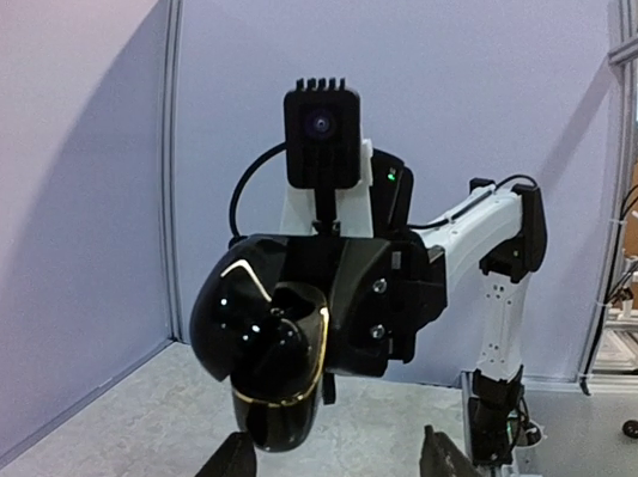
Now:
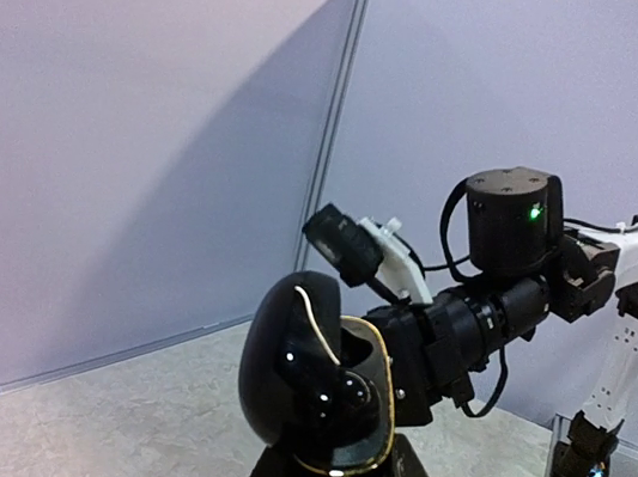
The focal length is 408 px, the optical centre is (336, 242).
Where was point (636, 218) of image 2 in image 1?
[473, 183]
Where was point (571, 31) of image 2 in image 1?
[387, 3]
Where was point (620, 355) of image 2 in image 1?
[496, 311]
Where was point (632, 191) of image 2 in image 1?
[477, 145]
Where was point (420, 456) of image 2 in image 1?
[336, 454]
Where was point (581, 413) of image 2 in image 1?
[477, 371]
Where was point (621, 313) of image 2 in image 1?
[486, 273]
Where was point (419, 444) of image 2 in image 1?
[332, 442]
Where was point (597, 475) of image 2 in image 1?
[518, 417]
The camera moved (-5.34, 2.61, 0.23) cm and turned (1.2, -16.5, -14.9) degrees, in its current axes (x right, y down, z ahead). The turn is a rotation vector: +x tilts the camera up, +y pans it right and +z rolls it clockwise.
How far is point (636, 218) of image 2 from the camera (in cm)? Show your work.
In image 1: (473, 183)
Lens distortion: too large to triangulate
Depth ≈ 41.5 cm
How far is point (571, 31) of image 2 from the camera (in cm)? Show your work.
In image 1: (387, 3)
Lens distortion: too large to triangulate
Depth ≈ 66.7 cm
